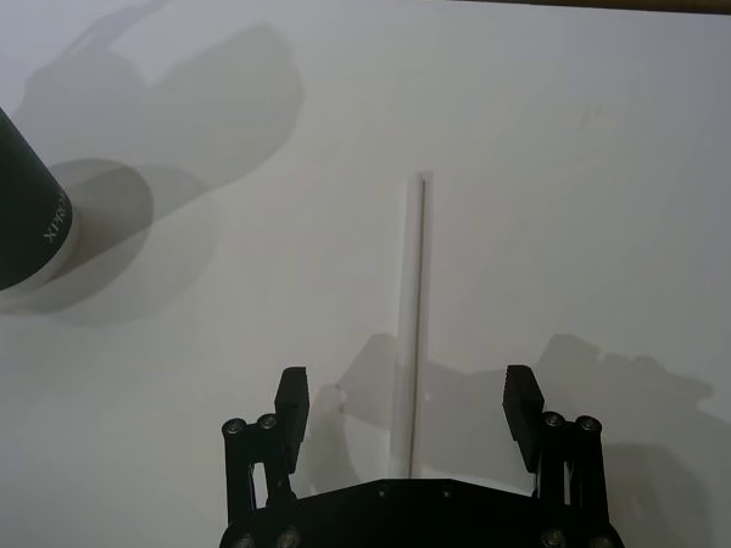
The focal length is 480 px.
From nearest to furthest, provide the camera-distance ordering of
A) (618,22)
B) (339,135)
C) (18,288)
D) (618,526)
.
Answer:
(618,526)
(18,288)
(339,135)
(618,22)

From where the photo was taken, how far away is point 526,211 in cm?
23.5

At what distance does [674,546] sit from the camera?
16.3cm

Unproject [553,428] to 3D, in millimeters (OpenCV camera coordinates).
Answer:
(57, 47, 142)

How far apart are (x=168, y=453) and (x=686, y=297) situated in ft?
0.753

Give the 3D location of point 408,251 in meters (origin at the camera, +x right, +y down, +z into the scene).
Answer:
(0.021, -0.011, 0.228)

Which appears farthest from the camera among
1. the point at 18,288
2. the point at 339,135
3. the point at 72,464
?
the point at 339,135

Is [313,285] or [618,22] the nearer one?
[313,285]

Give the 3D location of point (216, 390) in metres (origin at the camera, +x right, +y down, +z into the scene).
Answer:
(-0.062, 0.049, 0.202)

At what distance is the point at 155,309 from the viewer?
0.222m

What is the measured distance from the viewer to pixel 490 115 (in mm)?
266

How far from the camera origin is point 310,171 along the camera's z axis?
10.02 inches

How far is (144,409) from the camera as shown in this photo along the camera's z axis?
0.200 metres

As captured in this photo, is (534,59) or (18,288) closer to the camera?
(18,288)

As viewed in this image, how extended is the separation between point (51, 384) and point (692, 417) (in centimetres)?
26.6

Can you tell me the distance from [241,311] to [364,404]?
71mm

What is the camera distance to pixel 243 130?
0.890ft

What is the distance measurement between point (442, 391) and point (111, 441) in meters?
0.136

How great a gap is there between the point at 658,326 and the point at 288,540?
0.582ft

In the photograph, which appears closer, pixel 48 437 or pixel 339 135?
pixel 48 437

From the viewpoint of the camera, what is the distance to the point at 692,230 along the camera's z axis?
0.224m

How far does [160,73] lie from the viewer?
300mm

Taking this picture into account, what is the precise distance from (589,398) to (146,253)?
21.2cm
